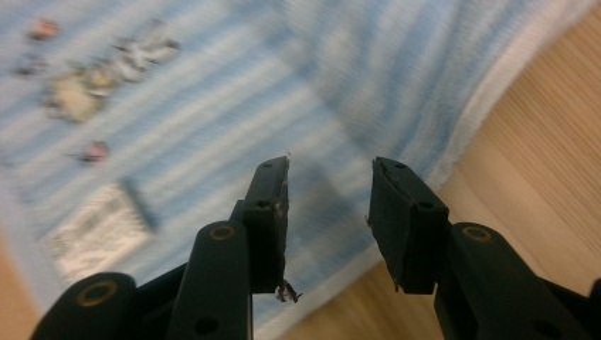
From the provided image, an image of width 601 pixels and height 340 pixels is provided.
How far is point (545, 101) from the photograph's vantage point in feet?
0.42

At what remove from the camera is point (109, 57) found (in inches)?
5.61

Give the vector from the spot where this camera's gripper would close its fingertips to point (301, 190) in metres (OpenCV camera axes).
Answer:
(-0.008, 0.002, 0.018)

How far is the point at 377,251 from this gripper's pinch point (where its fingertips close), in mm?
38

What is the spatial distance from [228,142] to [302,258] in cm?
5.9

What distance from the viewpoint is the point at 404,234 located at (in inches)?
2.96

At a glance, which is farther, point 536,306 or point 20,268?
point 20,268

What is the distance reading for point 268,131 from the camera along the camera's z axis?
5.30 inches

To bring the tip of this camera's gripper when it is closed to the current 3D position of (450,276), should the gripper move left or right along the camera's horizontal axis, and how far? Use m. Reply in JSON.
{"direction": "right", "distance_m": 0.025}

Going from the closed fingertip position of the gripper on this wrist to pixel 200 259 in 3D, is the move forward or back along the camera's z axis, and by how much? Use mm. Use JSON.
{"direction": "back", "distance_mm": 51}

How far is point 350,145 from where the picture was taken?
0.13 m

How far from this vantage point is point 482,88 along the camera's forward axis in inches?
5.13

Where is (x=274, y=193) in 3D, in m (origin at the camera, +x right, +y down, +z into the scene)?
(-0.007, 0.006, 0.080)

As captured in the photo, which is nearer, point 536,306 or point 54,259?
point 536,306

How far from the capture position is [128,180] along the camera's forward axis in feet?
0.44

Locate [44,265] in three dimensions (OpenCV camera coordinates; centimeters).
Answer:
(-11.1, 4.2, 13.2)

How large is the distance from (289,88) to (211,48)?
4.1 cm

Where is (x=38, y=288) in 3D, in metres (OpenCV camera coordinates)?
(-0.112, 0.051, 0.131)

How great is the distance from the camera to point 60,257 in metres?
0.13

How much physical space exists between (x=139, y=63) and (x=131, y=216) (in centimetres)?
7.0

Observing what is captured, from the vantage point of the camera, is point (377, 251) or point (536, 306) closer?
point (536, 306)

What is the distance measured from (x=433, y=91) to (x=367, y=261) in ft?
0.25

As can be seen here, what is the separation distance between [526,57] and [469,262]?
4.64 inches

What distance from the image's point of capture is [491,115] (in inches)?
5.11

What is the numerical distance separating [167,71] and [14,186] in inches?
3.37
